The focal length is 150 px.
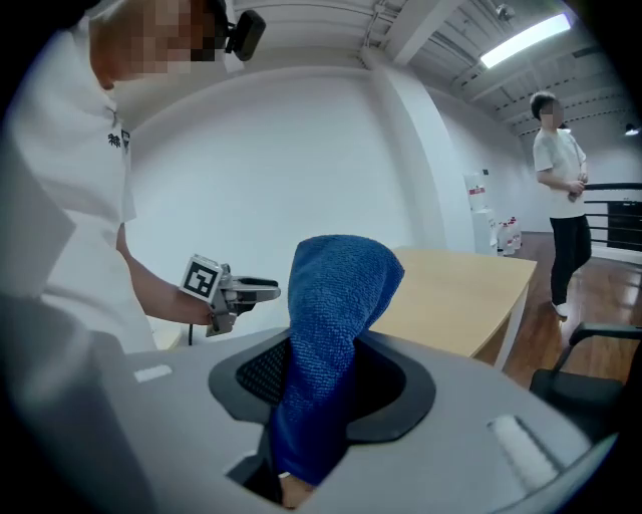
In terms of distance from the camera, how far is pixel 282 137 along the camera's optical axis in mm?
993

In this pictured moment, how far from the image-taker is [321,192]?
1104mm

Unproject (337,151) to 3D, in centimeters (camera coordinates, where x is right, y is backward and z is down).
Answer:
(11.8, -109.3, -84.8)

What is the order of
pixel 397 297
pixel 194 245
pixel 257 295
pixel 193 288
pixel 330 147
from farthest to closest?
pixel 330 147 → pixel 194 245 → pixel 397 297 → pixel 257 295 → pixel 193 288

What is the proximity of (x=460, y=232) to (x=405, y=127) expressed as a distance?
108.7 centimetres

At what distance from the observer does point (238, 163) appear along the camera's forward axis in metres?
0.951

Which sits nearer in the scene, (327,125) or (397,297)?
(397,297)

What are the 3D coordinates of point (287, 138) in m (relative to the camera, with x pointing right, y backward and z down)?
(-0.280, -1.002, -0.920)

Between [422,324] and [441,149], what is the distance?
1.561 metres

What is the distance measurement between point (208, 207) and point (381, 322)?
1289mm

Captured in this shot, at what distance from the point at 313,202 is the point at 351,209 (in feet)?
1.008

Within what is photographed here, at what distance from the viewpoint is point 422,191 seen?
3.842 ft

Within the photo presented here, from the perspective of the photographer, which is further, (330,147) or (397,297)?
(330,147)

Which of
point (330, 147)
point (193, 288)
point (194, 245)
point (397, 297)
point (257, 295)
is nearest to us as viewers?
point (193, 288)

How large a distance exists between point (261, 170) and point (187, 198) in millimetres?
630

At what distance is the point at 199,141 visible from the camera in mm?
854

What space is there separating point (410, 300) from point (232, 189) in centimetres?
127.3

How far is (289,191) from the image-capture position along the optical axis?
1.055 metres

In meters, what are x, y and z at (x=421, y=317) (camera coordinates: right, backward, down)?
(0.303, -0.398, 0.192)

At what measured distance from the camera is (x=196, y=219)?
934 mm

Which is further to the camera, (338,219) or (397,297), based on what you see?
(338,219)

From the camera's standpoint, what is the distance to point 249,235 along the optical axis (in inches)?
40.53

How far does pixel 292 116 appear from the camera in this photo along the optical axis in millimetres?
984
